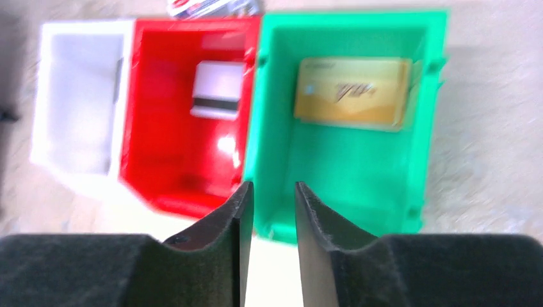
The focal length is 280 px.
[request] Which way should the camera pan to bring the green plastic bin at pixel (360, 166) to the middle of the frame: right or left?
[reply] Right
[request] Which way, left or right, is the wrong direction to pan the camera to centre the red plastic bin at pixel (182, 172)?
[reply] Right
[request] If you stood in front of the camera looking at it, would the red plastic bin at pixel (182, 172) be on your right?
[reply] Yes
